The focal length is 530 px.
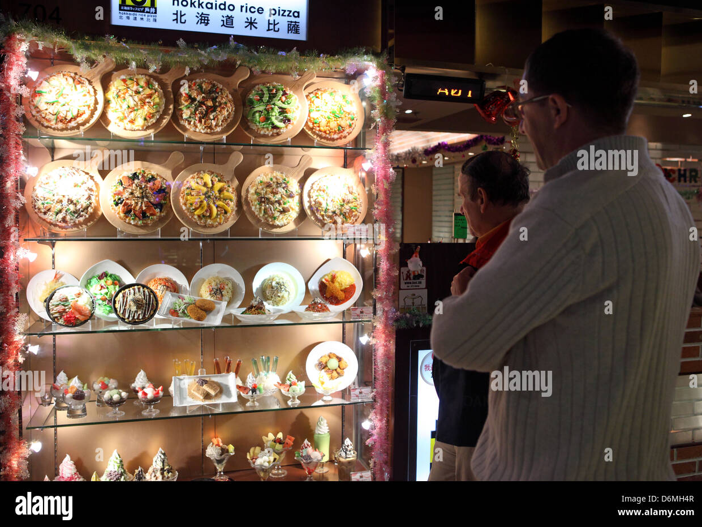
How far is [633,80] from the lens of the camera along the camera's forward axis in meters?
1.06

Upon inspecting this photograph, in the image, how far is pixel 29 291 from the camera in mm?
2449

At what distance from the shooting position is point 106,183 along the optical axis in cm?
254

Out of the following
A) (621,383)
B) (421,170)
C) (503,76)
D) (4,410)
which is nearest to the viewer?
(621,383)

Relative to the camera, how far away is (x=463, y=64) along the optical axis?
11.0 ft

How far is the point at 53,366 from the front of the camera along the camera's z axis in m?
2.63

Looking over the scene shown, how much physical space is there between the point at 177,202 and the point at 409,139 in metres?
6.66

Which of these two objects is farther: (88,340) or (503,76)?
(503,76)

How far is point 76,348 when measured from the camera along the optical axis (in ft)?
8.75

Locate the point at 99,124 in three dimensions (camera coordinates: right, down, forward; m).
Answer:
(-1.25, -0.69, 2.63)

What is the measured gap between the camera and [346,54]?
2632 millimetres

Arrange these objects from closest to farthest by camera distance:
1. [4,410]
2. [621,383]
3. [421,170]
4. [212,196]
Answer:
[621,383] → [4,410] → [212,196] → [421,170]

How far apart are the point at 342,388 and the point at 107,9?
7.18 ft

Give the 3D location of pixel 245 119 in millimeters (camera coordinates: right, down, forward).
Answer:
(-546, -742, 2715)

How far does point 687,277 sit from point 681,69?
12.1 ft

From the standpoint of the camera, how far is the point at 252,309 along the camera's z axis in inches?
108

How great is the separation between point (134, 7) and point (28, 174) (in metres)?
0.91

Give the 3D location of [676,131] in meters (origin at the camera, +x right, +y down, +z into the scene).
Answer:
(3.58, -1.46, 5.75)

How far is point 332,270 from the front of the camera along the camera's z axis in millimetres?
2907

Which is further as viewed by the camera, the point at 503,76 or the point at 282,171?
the point at 503,76

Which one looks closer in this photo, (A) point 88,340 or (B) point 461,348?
(B) point 461,348

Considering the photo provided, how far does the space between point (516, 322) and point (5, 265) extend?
86.0 inches

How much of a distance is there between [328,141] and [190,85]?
74 centimetres
